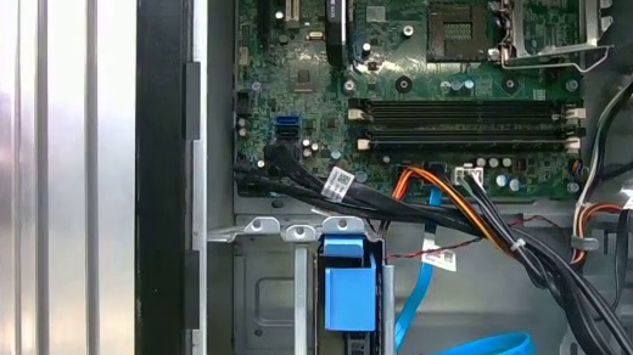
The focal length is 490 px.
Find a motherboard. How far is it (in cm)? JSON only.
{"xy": [409, 27], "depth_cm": 34.1}
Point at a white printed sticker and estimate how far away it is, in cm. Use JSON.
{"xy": [340, 181], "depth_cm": 27.2}
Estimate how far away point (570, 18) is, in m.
0.337
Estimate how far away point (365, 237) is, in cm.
20.6
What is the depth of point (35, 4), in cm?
37.6
